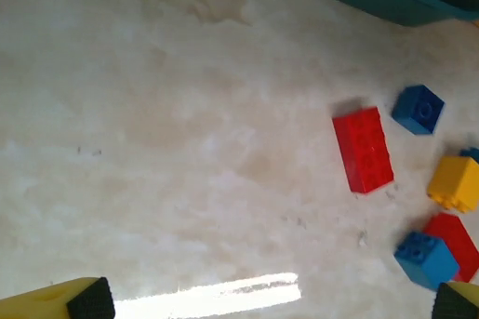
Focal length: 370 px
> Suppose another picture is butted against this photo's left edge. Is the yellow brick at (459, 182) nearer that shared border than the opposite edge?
No.
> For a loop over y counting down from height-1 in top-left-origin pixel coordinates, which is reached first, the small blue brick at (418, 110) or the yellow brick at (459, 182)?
The yellow brick.
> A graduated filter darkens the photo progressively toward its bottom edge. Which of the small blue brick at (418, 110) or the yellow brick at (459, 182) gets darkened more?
The yellow brick.
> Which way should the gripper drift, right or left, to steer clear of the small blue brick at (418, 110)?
Left.
